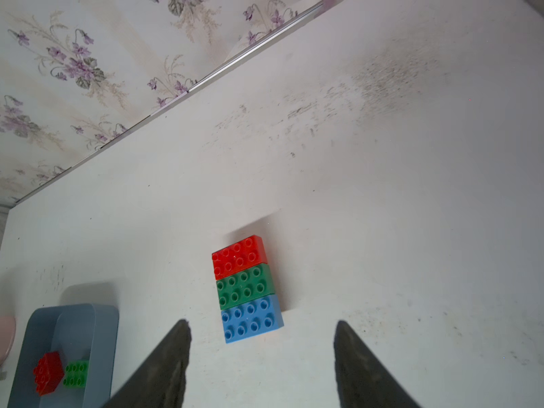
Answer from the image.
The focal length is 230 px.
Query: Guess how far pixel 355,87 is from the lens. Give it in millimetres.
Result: 326
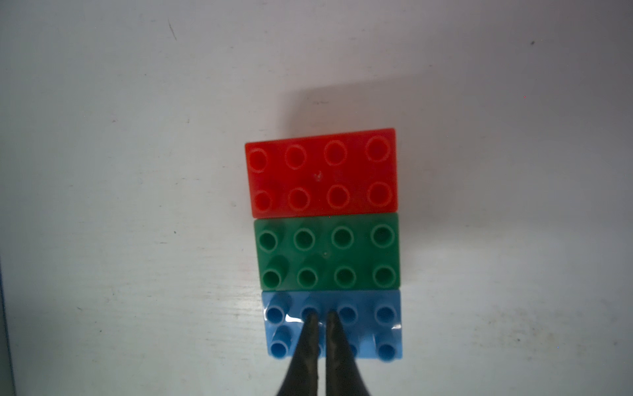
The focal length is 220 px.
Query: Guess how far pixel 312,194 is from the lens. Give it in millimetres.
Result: 91
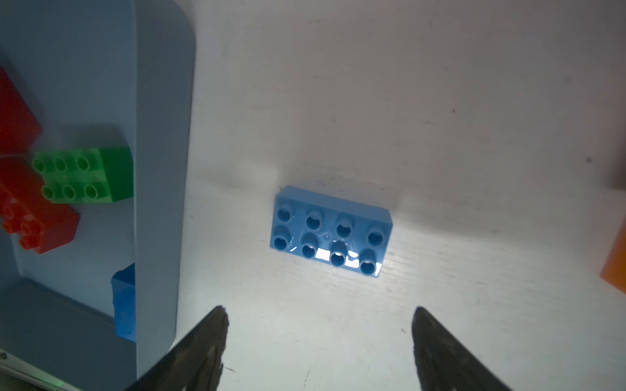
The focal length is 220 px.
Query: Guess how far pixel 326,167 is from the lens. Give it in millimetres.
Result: 128
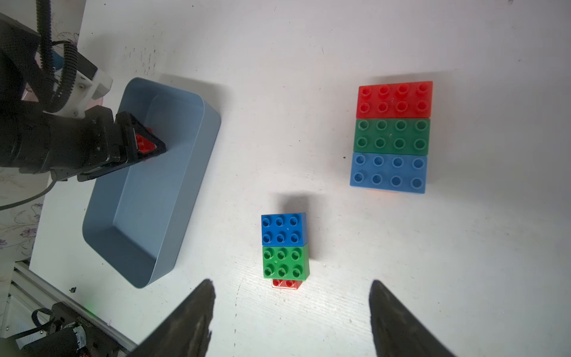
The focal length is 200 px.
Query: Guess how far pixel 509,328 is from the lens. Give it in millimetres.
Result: 175
